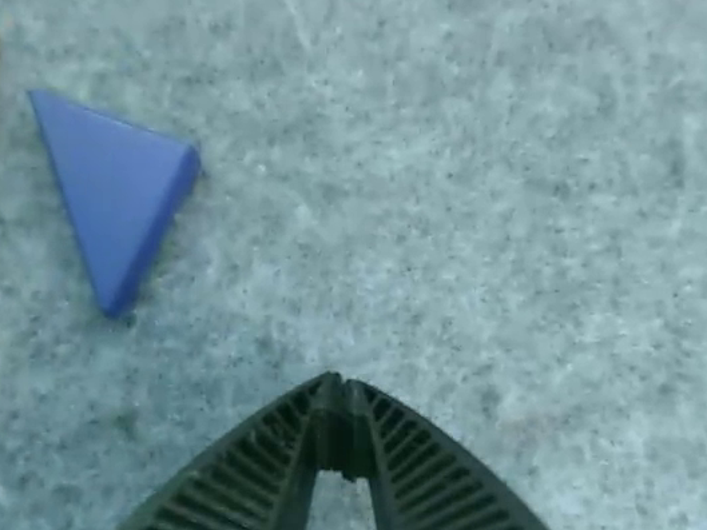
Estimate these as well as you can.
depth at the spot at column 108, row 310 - 5.7 inches.
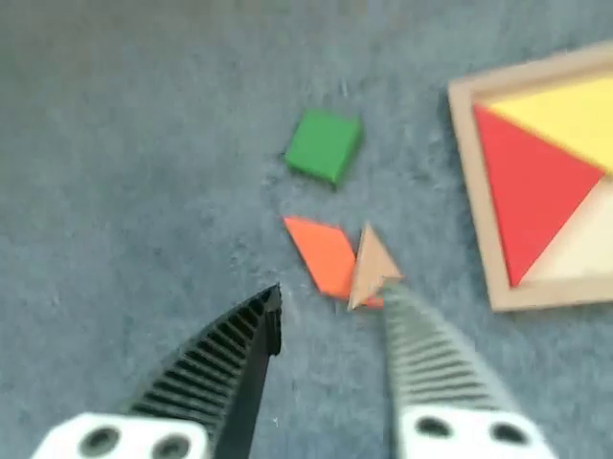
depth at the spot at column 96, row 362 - 11.4 inches.
